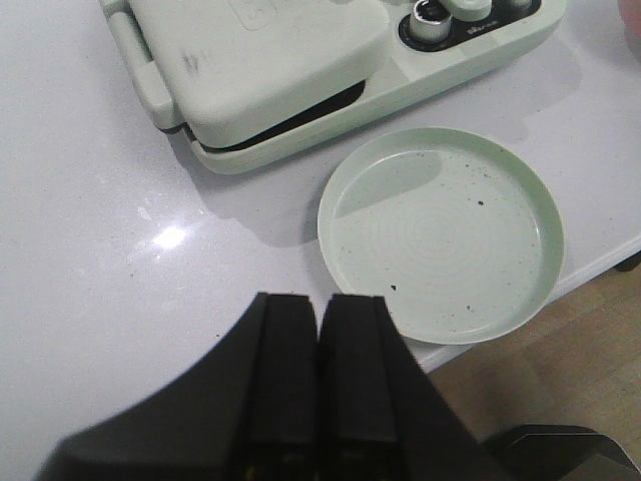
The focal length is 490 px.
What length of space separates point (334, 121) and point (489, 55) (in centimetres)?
14.6

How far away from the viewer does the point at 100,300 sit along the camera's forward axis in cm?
37.5

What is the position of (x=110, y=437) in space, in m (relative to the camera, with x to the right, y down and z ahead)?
(-0.027, 0.028, 0.064)

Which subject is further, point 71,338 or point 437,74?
point 437,74

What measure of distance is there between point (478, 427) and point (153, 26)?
991 mm

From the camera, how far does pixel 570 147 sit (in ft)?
1.401

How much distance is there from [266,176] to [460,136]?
168 mm

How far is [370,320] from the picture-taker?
0.103m

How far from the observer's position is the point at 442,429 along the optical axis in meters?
0.073

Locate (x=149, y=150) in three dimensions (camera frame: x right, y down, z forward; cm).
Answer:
(-15.3, -6.0, 44.0)

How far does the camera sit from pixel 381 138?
411mm

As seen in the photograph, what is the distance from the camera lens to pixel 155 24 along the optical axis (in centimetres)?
37.2

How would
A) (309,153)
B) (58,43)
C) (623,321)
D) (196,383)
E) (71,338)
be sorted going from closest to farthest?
(196,383) < (71,338) < (309,153) < (58,43) < (623,321)

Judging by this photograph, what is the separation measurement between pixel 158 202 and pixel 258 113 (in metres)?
0.132

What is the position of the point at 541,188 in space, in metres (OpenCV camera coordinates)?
(0.173, -0.023, 0.389)

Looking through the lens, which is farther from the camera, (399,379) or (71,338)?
(71,338)

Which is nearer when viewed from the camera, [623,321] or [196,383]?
[196,383]

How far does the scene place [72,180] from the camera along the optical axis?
42.7 cm

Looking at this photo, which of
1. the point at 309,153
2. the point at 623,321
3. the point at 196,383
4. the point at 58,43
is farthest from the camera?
the point at 623,321

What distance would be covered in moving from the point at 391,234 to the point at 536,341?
0.887 meters

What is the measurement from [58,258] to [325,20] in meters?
0.275

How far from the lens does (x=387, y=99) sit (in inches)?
15.46

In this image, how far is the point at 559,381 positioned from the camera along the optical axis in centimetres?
107.4
